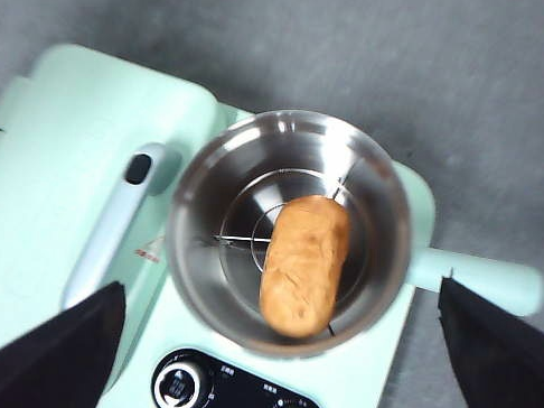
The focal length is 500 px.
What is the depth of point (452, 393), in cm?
40.3
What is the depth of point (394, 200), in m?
0.308
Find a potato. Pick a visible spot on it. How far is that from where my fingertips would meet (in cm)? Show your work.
Where the fingertips would meet: at (286, 296), depth ~ 12.3 cm
Potato: at (307, 252), depth ~ 30.4 cm
Forward = object depth - fingertip depth = 30.4 - 12.3 = 18.1 cm
Right of the fingertips ~ 1.4 cm
Down from the fingertips ~ 1.7 cm
Straight-line distance = sqrt(forward**2 + right**2 + down**2) = sqrt(18.1**2 + 1.4**2 + 1.7**2) = 18.2 cm
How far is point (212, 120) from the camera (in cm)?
39.1
